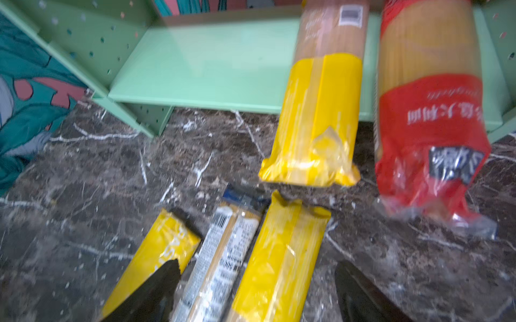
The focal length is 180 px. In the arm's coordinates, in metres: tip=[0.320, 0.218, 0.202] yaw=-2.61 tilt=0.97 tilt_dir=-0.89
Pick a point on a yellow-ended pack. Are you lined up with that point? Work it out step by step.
Yellow-ended pack: at (273, 289)
Spot straight below the gripper: (280, 269)
Gap right in the image ~ -0.011 m
Gap up in the image ~ -0.020 m
Image right, in the arm's axes = (cos(yaw), sin(yaw)) = (cos(-2.61), sin(-2.61)) = (-0.862, -0.507)
Image up, in the arm's axes = (-sin(yaw), cos(yaw)) = (0.507, -0.862)
Move = gap right * image right + gap up * image up = -0.011 * (-0.862, -0.507) + (-0.020) * (0.507, -0.862) = (-0.001, 0.023) m
Goal = tip + move = (0.320, 0.218) + (-0.001, 0.023) = (0.319, 0.241) m
Distance to move = sqrt((-0.001)**2 + 0.023**2) = 0.023 m
Lined up (within 0.02 m)? 0.023 >= 0.02, so no
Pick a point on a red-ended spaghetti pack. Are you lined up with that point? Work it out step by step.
Red-ended spaghetti pack: at (432, 143)
Spot straight below the gripper: (280, 269)
Gap right in the image ~ 0.120 m
Gap up in the image ~ 0.068 m
Image right, in the arm's axes = (cos(yaw), sin(yaw)) = (cos(-2.61), sin(-2.61)) = (-0.862, -0.507)
Image up, in the arm's axes = (-sin(yaw), cos(yaw)) = (0.507, -0.862)
Move = gap right * image right + gap up * image up = 0.120 * (-0.862, -0.507) + 0.068 * (0.507, -0.862) = (-0.069, -0.119) m
Goal = tip + move = (0.320, 0.218) + (-0.069, -0.119) = (0.251, 0.099) m
Distance to move = sqrt((-0.069)**2 + (-0.119)**2) = 0.138 m
Lined up (within 0.02 m)? 0.138 >= 0.02, so no
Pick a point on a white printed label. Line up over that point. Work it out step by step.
White printed label: at (352, 11)
Spot straight below the gripper: (280, 269)
Gap right in the image ~ 0.113 m
Gap up in the image ~ 0.246 m
Image right, in the arm's axes = (cos(yaw), sin(yaw)) = (cos(-2.61), sin(-2.61)) = (-0.862, -0.507)
Image up, in the arm's axes = (-sin(yaw), cos(yaw)) = (0.507, -0.862)
Move = gap right * image right + gap up * image up = 0.113 * (-0.862, -0.507) + 0.246 * (0.507, -0.862) = (0.027, -0.269) m
Goal = tip + move = (0.320, 0.218) + (0.027, -0.269) = (0.347, -0.051) m
Distance to move = sqrt(0.027**2 + (-0.269)**2) = 0.270 m
Lined up to begin with (within 0.02 m)? 0.270 >= 0.02, so no
